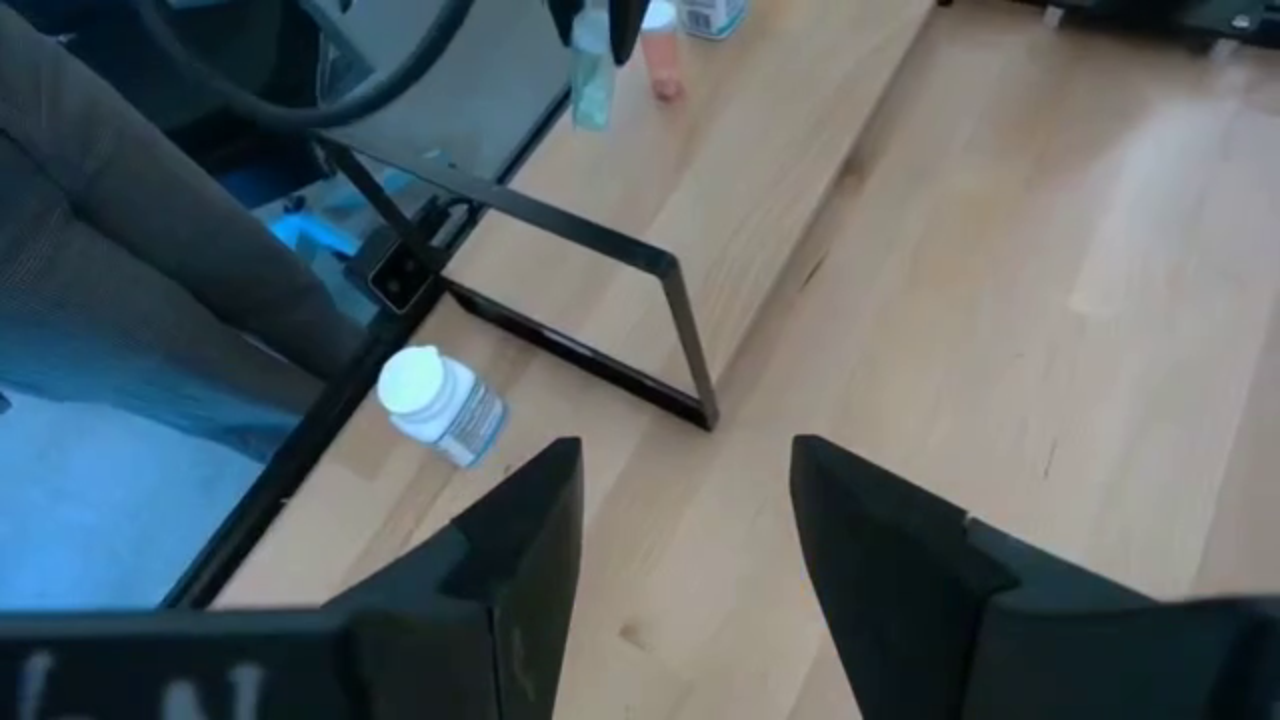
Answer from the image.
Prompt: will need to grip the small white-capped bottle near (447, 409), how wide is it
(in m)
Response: My estimate is 0.049 metres.

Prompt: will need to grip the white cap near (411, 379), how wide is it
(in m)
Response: My estimate is 0.036 metres.

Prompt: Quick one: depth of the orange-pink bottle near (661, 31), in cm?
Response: It's about 41.2 centimetres away.

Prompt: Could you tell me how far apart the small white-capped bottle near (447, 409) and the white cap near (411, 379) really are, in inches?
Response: About 1.0 inches, straight-line.

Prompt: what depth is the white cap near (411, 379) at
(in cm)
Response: Close to 35.0 centimetres.

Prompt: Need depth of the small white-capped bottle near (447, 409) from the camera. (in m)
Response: Maybe 0.358 metres.

